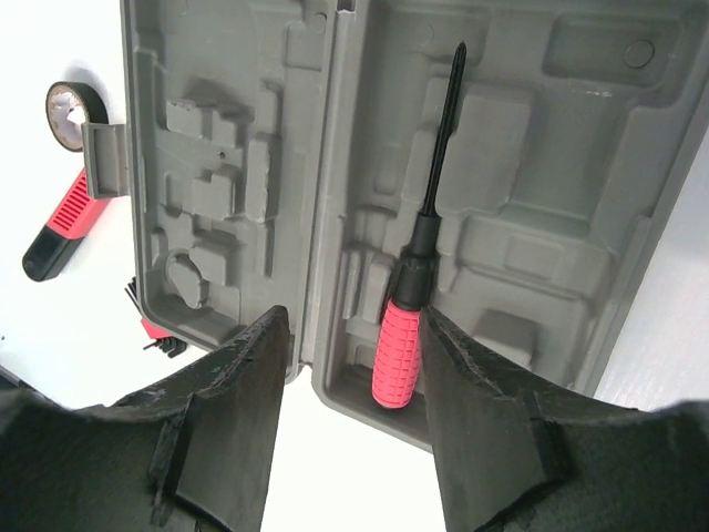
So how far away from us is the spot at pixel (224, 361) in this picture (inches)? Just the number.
3.7
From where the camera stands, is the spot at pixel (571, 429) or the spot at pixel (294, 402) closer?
spot at pixel (571, 429)
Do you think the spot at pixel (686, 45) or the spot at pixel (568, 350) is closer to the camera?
spot at pixel (686, 45)
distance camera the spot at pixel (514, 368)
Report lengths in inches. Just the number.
3.6
